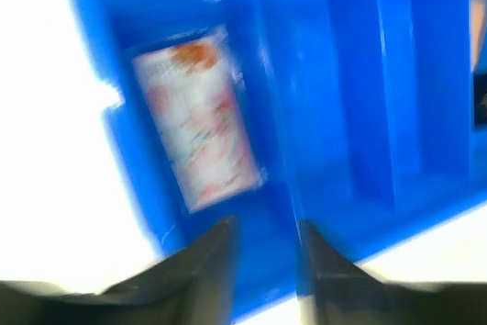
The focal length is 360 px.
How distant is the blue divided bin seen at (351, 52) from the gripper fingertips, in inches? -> 6.8 in
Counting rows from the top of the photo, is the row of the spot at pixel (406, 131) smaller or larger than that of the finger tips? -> smaller
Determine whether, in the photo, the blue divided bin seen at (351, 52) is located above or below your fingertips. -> above
